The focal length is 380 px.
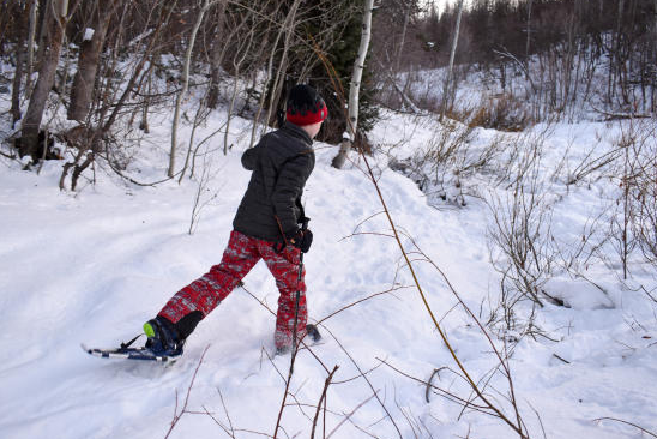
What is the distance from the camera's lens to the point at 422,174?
19.7 feet

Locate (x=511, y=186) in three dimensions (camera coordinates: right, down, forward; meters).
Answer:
(2.57, -0.47, 5.35)

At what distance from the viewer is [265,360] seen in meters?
1.99

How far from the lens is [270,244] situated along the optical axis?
6.66 ft

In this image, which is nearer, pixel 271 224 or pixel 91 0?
pixel 271 224

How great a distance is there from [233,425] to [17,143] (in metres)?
3.95

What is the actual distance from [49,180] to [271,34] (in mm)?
4894

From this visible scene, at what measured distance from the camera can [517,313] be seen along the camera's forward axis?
2716mm

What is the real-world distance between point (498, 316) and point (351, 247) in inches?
60.2

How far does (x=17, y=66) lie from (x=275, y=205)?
14.2ft

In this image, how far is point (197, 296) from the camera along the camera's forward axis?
6.22 ft

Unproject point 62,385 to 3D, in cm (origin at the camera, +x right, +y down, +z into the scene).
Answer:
(-114, 71, 165)

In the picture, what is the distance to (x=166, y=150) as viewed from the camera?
5.27 m

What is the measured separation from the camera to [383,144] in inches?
298

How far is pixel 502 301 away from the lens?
2.64 m

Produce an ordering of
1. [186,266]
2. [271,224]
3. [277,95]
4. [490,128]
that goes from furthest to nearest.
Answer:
1. [490,128]
2. [277,95]
3. [186,266]
4. [271,224]

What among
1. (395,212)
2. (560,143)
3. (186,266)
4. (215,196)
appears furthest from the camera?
(560,143)

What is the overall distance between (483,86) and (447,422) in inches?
967

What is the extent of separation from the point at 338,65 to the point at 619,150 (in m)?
5.13

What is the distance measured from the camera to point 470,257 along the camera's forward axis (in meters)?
3.85

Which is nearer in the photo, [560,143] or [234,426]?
[234,426]

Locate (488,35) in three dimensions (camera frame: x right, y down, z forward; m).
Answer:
(10.96, -12.62, 25.88)
